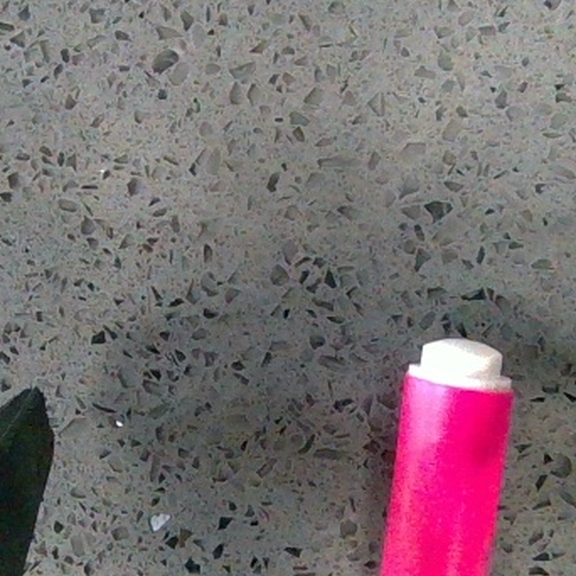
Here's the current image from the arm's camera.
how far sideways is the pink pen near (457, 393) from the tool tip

right: 1.8 cm

